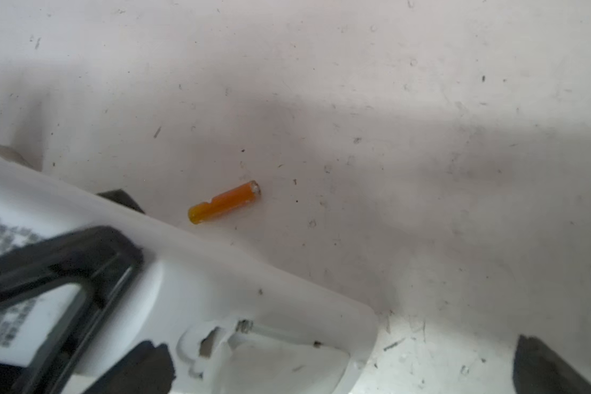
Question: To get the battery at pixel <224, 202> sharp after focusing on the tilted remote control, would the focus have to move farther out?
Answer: yes

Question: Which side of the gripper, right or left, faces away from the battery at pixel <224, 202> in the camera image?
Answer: right

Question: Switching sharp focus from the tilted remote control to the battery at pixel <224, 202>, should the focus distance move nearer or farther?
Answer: farther

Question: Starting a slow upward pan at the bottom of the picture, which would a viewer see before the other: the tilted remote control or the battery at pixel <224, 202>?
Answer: the tilted remote control

